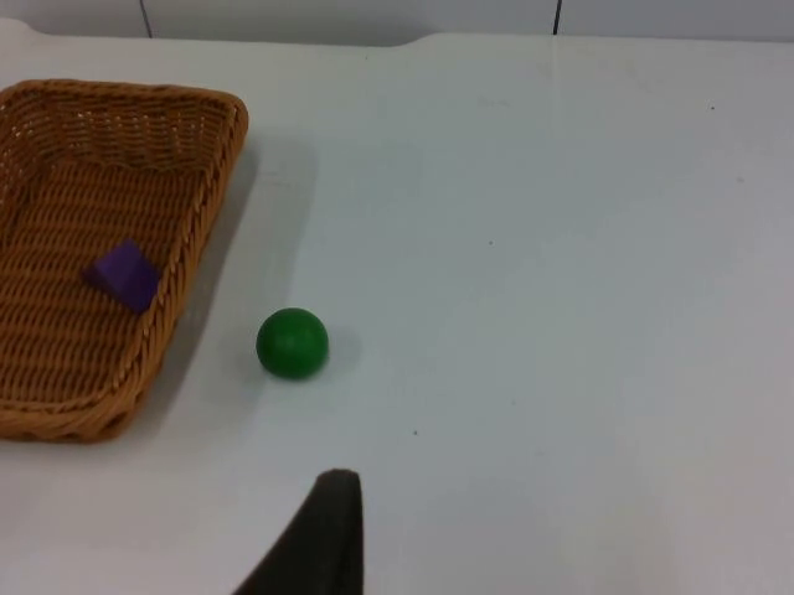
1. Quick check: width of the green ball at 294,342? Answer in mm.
43 millimetres
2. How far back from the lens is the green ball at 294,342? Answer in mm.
444 millimetres
